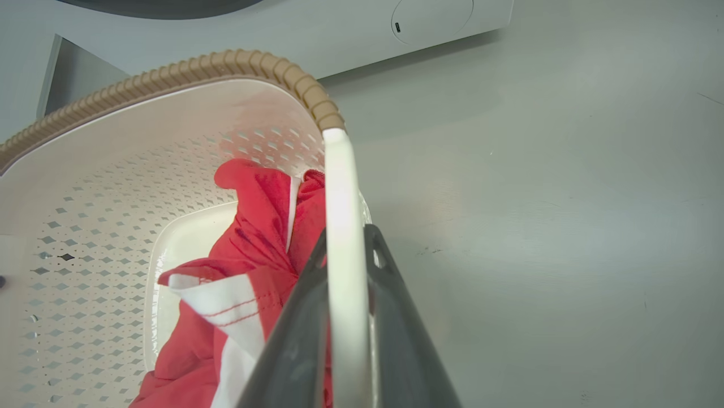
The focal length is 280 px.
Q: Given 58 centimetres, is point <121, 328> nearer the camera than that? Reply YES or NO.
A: YES
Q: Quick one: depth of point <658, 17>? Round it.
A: 34 centimetres
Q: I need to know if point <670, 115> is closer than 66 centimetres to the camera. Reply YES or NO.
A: YES
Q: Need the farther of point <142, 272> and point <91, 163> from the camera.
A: point <142, 272>
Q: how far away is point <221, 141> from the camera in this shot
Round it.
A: 19 centimetres
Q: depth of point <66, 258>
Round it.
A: 22 centimetres
